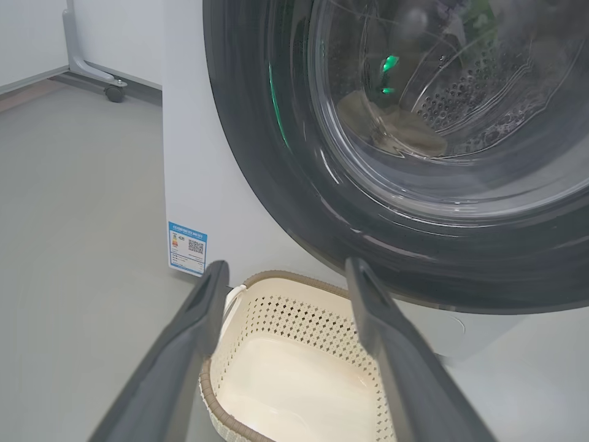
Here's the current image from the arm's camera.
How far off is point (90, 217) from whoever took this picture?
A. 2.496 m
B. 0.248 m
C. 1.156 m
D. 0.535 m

D

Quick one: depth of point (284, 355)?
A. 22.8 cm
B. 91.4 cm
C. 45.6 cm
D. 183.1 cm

C

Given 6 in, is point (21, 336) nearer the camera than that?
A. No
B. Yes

A

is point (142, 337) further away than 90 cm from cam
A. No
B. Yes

A

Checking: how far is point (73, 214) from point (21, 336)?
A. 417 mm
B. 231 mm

B

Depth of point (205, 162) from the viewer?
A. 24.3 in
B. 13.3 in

B

